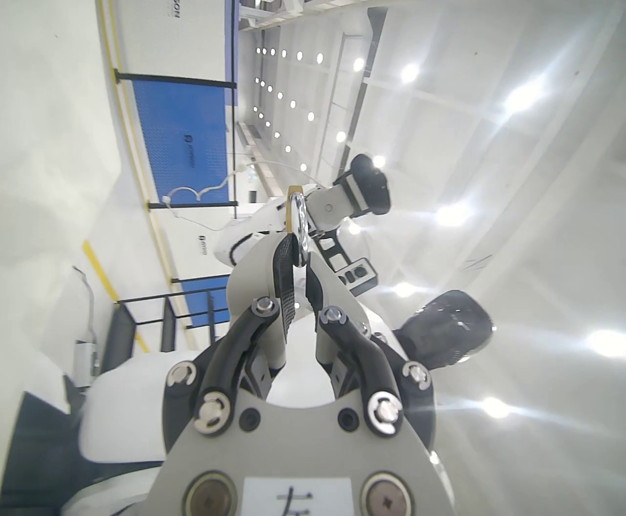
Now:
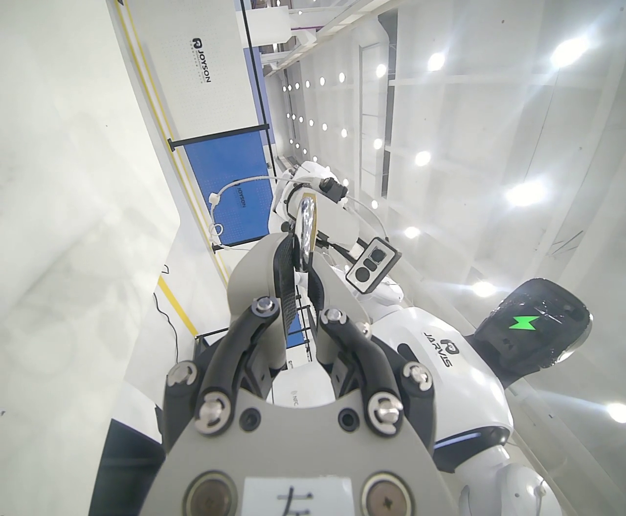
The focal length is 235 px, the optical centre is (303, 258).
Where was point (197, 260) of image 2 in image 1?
[128, 216]
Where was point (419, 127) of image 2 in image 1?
[381, 131]
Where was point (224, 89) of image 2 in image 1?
[193, 30]
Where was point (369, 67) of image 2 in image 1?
[349, 57]
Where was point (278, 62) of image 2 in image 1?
[257, 20]
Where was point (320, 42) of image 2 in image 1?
[306, 15]
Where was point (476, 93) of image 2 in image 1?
[436, 113]
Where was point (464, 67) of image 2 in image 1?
[432, 86]
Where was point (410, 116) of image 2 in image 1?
[375, 118]
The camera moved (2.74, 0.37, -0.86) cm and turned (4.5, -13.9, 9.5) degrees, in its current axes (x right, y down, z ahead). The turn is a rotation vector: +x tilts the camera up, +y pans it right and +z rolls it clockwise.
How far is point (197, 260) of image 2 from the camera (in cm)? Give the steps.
In image 1: (128, 216)
Lens distortion: too large to triangulate
Estimated depth ≈ 297.2 cm
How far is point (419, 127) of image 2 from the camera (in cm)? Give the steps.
In image 1: (381, 131)
Lens distortion: small
Corrected for the turn = (381, 131) rotated by (-4.5, 13.9, -9.5) degrees = (423, 126)
Shift in x = 423 − 419 = 4 px, too small to triangulate
Estimated depth ≈ 820.0 cm
